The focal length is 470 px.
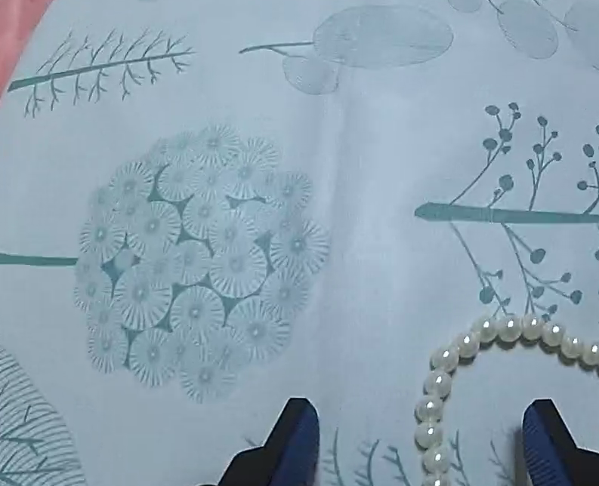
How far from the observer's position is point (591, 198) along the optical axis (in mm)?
137

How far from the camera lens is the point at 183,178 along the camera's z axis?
0.507ft

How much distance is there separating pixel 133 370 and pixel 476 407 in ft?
0.34

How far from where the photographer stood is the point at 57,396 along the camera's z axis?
13.5cm

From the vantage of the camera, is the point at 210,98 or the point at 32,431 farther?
the point at 210,98

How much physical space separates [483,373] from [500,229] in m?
0.05

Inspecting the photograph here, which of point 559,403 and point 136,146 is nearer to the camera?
point 559,403

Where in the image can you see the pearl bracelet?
(428, 435)

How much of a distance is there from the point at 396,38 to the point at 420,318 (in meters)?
0.11

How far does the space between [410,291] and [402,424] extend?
0.128 feet

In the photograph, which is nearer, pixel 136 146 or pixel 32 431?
pixel 32 431

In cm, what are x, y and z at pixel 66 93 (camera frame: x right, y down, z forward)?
(-10.4, -6.5, 17.7)

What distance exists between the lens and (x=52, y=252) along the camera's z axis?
0.499ft

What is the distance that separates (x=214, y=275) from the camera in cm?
14.2

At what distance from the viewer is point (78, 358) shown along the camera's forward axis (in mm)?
139

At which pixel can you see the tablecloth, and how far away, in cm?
(342, 175), 14.8 cm

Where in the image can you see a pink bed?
(35, 4)

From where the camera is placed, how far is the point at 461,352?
4.87 inches

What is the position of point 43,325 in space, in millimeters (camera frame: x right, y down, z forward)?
(-92, 25, 144)

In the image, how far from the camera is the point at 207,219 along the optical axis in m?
0.15
